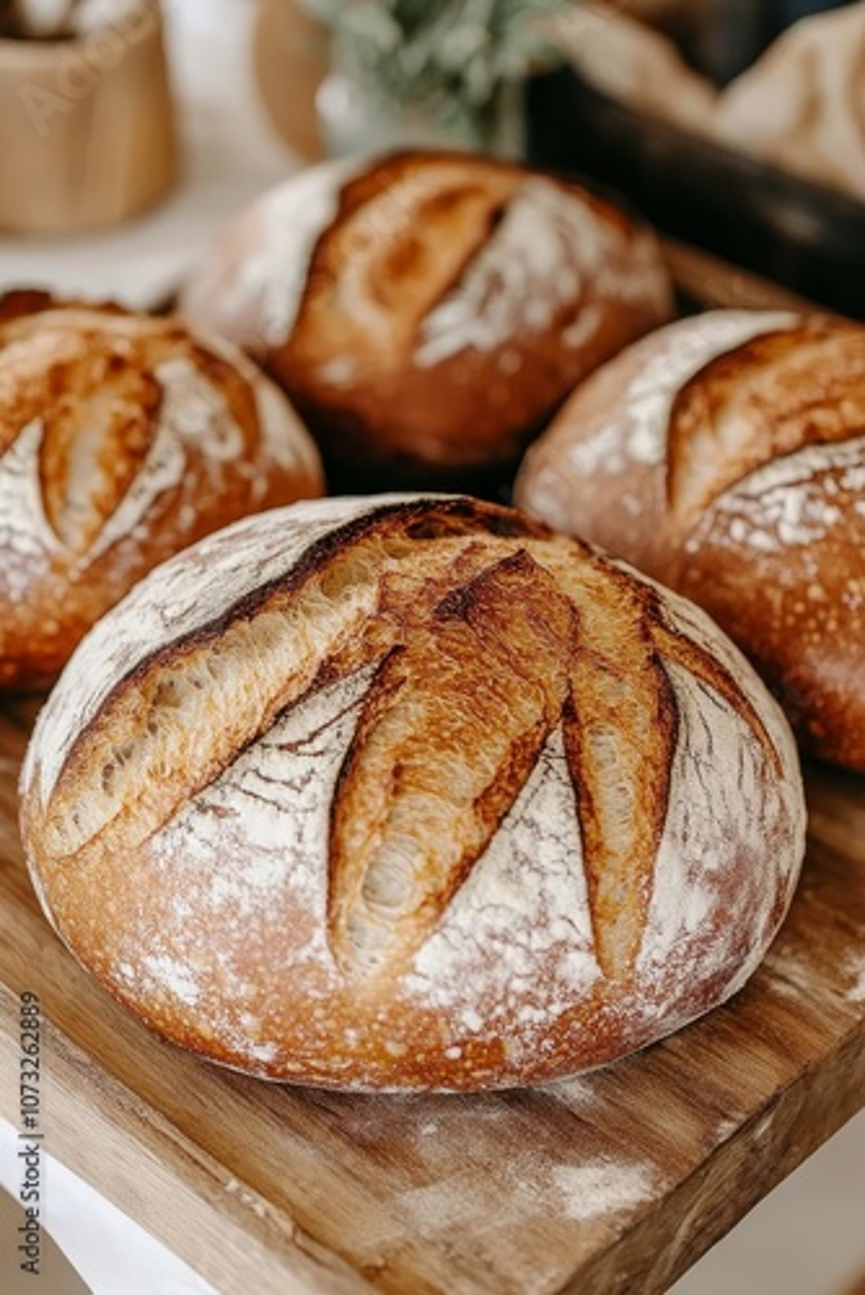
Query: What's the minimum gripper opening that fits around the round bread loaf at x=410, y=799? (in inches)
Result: around 8.7 in
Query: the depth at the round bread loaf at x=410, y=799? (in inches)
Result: around 29.6 in
